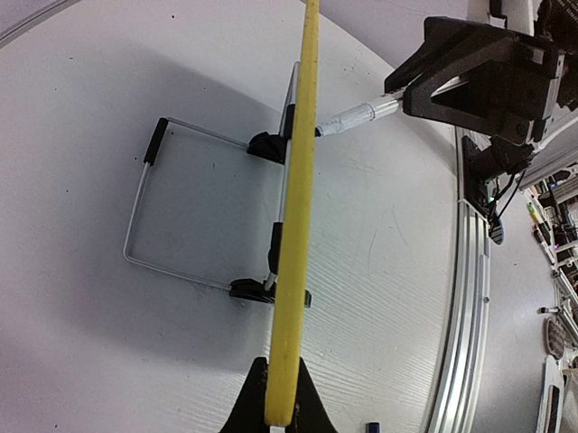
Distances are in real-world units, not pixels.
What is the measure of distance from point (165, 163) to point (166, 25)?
236 mm

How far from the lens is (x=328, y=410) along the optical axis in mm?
254

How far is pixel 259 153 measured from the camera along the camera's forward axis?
333 millimetres

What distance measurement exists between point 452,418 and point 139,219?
445 millimetres

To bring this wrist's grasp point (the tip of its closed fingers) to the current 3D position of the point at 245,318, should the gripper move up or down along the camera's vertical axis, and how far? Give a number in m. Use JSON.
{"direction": "down", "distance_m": 0.044}

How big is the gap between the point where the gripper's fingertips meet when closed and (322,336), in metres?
0.21

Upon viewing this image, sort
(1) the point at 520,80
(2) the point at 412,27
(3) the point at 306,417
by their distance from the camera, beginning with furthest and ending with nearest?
(2) the point at 412,27
(1) the point at 520,80
(3) the point at 306,417

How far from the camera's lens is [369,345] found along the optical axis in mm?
304

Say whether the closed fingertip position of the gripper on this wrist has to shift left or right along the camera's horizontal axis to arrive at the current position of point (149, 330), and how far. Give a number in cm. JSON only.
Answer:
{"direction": "left", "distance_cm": 10.7}

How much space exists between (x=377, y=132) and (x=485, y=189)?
0.936 ft

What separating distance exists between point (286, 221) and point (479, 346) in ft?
1.53

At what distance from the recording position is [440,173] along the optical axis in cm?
50.7

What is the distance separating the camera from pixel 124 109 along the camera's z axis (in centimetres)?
28.7

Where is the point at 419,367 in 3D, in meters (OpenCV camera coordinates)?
(0.171, 0.194, 0.320)

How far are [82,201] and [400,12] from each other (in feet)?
2.17

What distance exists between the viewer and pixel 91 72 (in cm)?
28.5

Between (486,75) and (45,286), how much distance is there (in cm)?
35.0

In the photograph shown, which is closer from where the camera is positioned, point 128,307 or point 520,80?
point 520,80

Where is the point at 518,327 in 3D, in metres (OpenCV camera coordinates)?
(0.464, 0.227, 0.447)

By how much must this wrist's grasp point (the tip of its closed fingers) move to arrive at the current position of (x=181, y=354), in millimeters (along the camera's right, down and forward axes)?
(-82, 66, 131)

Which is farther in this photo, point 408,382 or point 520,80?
point 408,382

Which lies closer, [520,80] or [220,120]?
[520,80]

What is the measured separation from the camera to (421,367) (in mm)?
322

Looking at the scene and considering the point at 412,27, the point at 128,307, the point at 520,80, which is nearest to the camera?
the point at 520,80

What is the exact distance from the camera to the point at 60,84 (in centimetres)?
26.2

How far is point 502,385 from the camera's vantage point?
0.37 meters

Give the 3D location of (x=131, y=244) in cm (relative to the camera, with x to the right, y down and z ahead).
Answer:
(-12.9, 2.9, 24.2)
